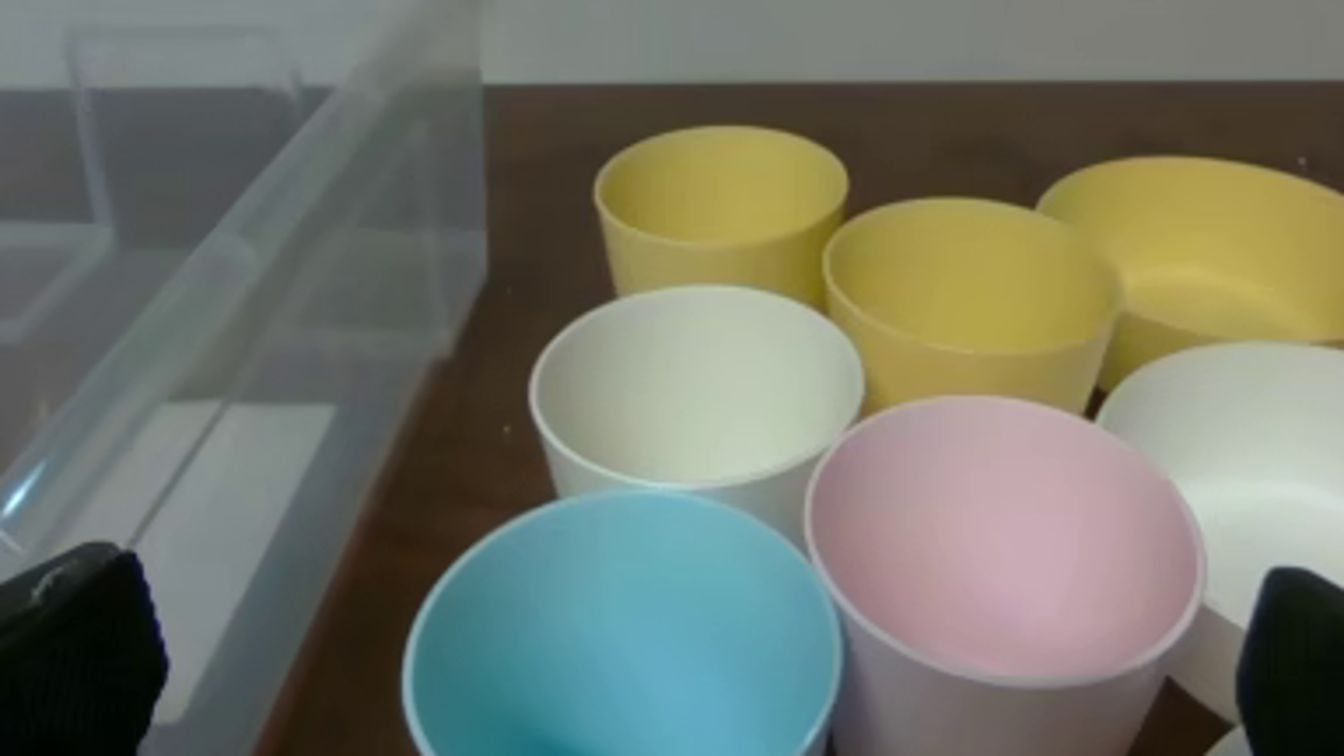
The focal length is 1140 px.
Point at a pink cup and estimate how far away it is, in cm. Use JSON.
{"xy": [1009, 554], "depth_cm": 26.0}
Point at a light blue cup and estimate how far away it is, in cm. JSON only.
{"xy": [628, 628], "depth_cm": 24.4}
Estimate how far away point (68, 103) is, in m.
0.456
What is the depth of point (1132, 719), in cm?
20.3
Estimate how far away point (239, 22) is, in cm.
43.1
